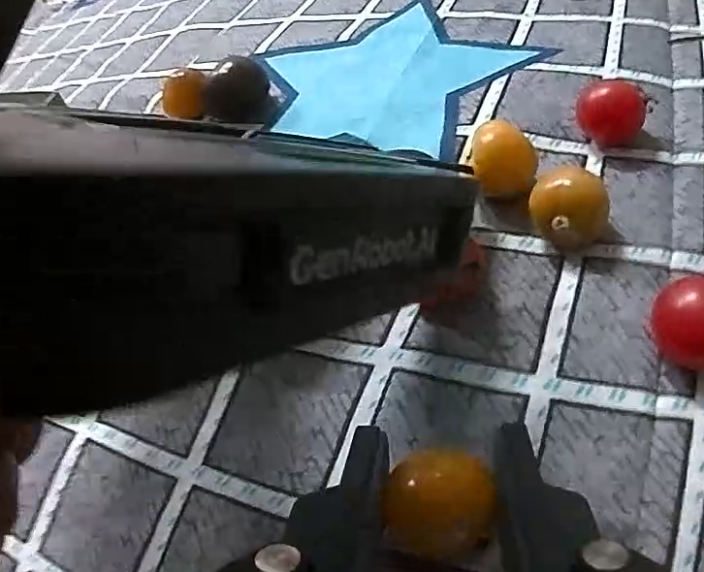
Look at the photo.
- How far is the surface at (644, 504) from where the picture was taken?
- I'd say 109 mm.
- So how far is the surface at (225, 96) from the surface at (635, 64)?
- Somewhere around 158 mm.
- depth from camera for the surface at (32, 23)
- Looks like 431 mm.
- The surface at (121, 494) vs the surface at (292, 555): is the first one farther from the camera? Return a boolean.
- true
- Check whether the surface at (635, 64) lies at a greater depth than the surface at (487, 147). Return a boolean.
- true
- Measure the surface at (32, 23) to the surface at (121, 494), straight line.
- The distance is about 458 mm.
- Camera-to-surface at (225, 96) range?
- 224 mm from the camera.
- What's the distance between the surface at (644, 504) and the surface at (487, 147)?
- Approximately 102 mm.
